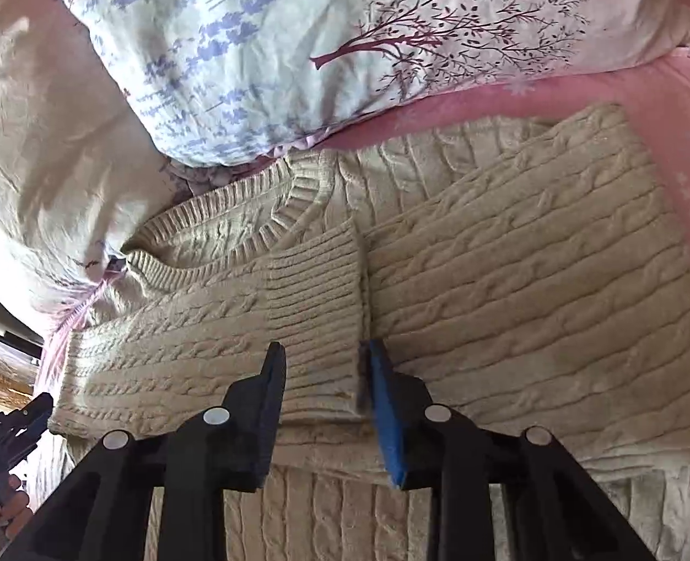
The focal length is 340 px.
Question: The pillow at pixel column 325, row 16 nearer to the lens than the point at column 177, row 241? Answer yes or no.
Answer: Yes.

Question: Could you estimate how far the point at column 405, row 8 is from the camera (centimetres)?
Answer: 11.1 centimetres.

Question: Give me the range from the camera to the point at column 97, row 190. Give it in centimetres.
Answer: 21.4 centimetres.

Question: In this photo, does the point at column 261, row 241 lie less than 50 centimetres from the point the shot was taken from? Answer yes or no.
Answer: Yes.

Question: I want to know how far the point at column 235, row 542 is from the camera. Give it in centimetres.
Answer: 12.3 centimetres.

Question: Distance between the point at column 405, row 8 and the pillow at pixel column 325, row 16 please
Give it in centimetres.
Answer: 3.6 centimetres.

